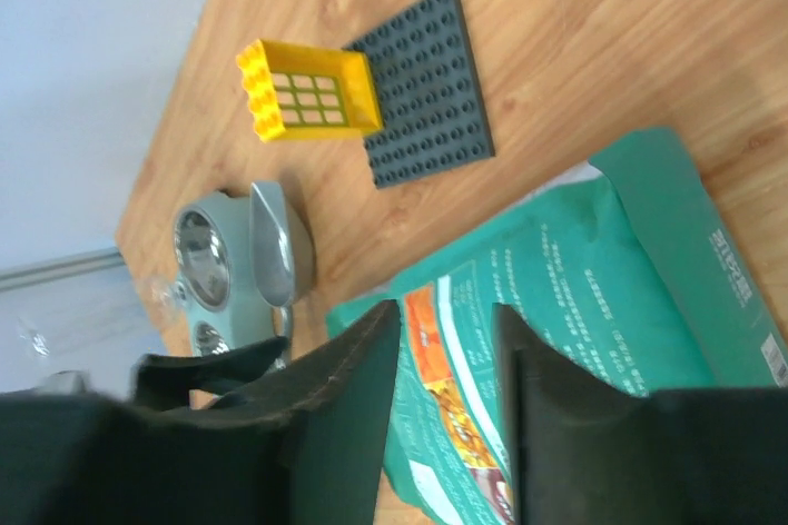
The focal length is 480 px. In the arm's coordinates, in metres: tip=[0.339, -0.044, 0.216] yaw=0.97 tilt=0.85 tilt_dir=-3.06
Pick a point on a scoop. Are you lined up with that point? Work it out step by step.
Scoop: at (282, 244)
Going straight down, the gripper lands at: (565, 255)
Offset right in the picture: about -0.376 m
Offset up in the picture: about -0.063 m (measured parallel to the ground, though from here the point appears above the landing spot)
Picture right, in the arm's axes = (cos(yaw), sin(yaw)) = (cos(0.97), sin(0.97)) = (0.565, 0.825)
Picture up, in the arm's axes = (-sin(yaw), cos(yaw)) = (-0.825, 0.565)
Move = offset right * picture right + offset up * picture up = -0.376 * (0.565, 0.825) + (-0.063) * (-0.825, 0.565) = (-0.160, -0.346) m
Goal = tip + move = (0.339, -0.044) + (-0.160, -0.346) = (0.179, -0.390) m
Length of the move = sqrt((-0.160)^2 + (-0.346)^2) = 0.381 m
Lined up (within 0.02 m)? 0.381 >= 0.02, so no
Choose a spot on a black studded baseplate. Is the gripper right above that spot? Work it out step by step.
Black studded baseplate: at (433, 138)
Going straight down, the gripper lands at: (565, 255)
Offset right in the picture: about -0.161 m
Offset up in the picture: about 0.050 m
Picture right, in the arm's axes = (cos(yaw), sin(yaw)) = (cos(0.97), sin(0.97)) = (0.565, 0.825)
Picture up, in the arm's axes = (-sin(yaw), cos(yaw)) = (-0.825, 0.565)
Move = offset right * picture right + offset up * picture up = -0.161 * (0.565, 0.825) + 0.050 * (-0.825, 0.565) = (-0.132, -0.105) m
Goal = tip + move = (0.339, -0.044) + (-0.132, -0.105) = (0.207, -0.149) m
Length of the move = sqrt((-0.132)^2 + (-0.105)^2) = 0.169 m
Lined up (within 0.02 m)? 0.169 >= 0.02, so no
